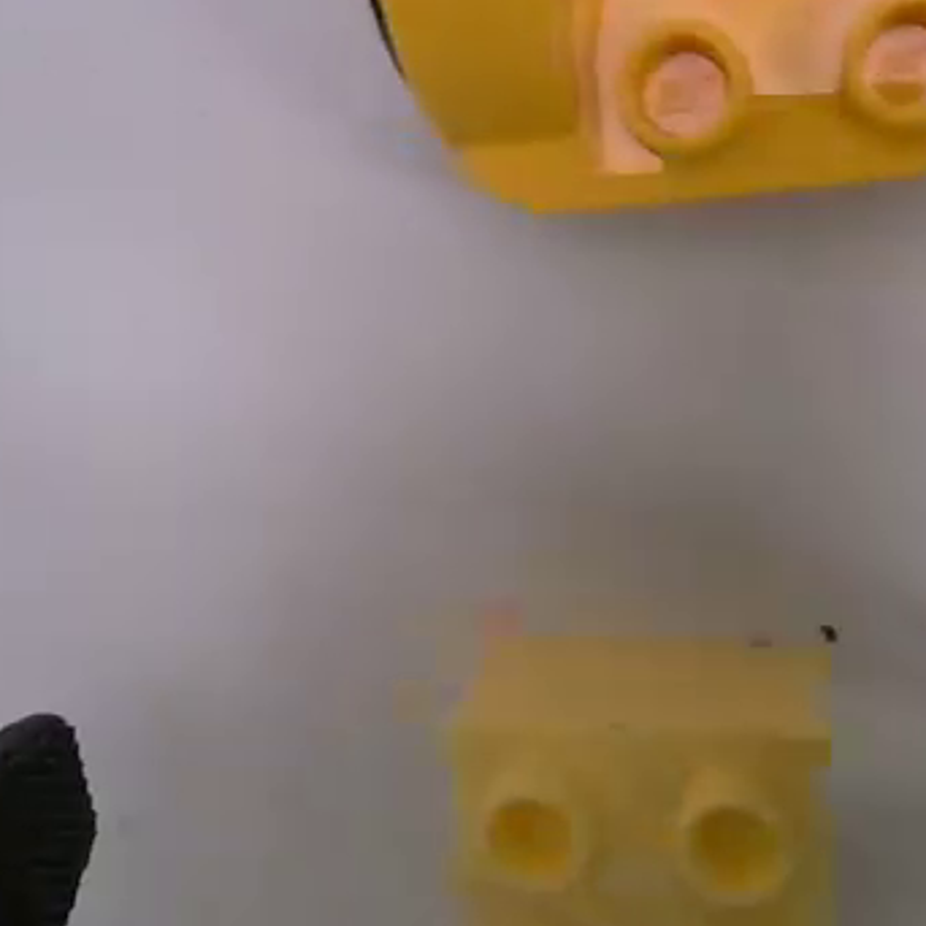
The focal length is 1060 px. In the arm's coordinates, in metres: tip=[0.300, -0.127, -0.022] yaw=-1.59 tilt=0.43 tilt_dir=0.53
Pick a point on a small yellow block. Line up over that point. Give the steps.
Small yellow block: pixel (634, 797)
Where the gripper would land: (594, 770)
Error right in the picture ≈ 0.005 m
Error up in the picture ≈ 0.002 m
Picture right, in the arm's axes = (cos(yaw), sin(yaw)) = (cos(-1.59), sin(-1.59)) = (-0.019, -1.000)
Picture up, in the arm's axes = (-sin(yaw), cos(yaw)) = (1.000, -0.019)
Move = error right × picture right + error up × picture up = 0.005 × (-0.019, -1.000) + 0.002 × (1.000, -0.019) = (0.002, -0.005) m
Goal = tip + move = (0.300, -0.127) + (0.002, -0.005) = (0.302, -0.132) m
Length of the move = √(0.002² + (-0.005)²) = 0.005 m
Lined up before the move (within 0.02 m)? 0.005 < 0.02, so yes
